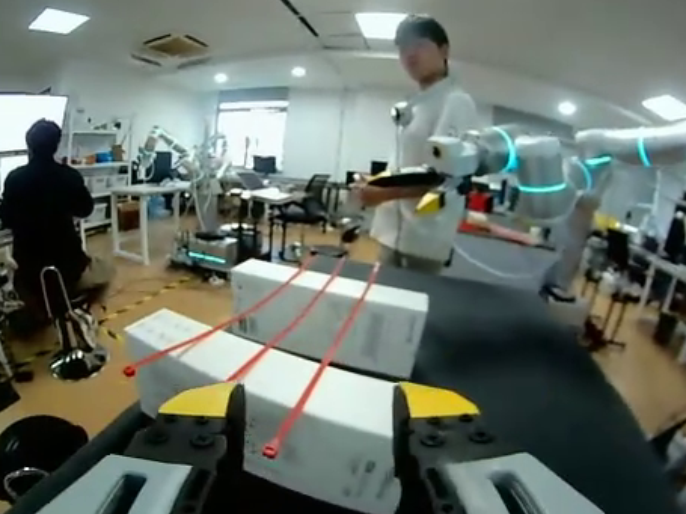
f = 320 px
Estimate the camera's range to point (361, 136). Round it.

502 centimetres

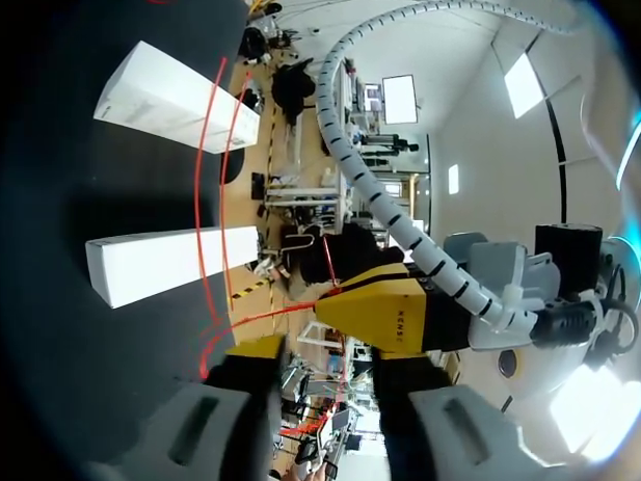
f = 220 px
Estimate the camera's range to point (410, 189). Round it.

529 centimetres

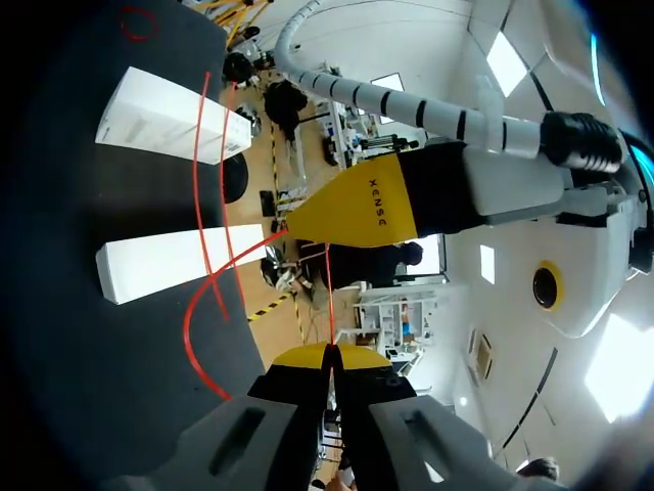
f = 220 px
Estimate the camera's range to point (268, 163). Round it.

190 centimetres

